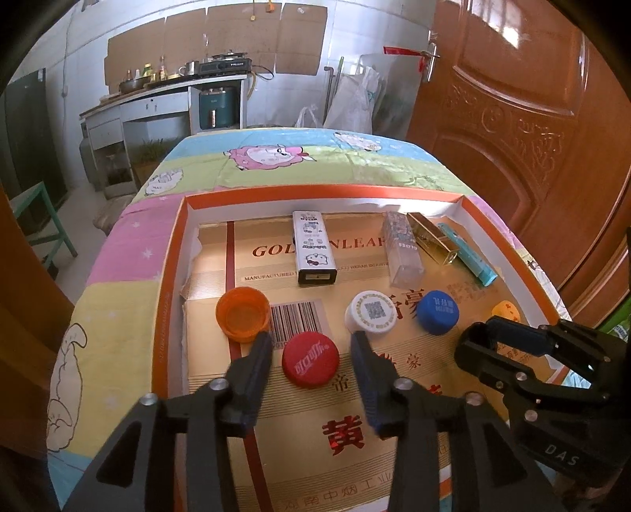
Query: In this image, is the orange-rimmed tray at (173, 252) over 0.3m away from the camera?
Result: no
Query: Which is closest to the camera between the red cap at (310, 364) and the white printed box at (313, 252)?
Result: the red cap
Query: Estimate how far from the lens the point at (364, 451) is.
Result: 0.097m
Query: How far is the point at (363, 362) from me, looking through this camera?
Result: 0.094m
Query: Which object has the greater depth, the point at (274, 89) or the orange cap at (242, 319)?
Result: the point at (274, 89)
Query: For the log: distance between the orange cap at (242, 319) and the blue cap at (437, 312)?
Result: 0.118m
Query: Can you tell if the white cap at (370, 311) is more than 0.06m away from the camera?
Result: yes
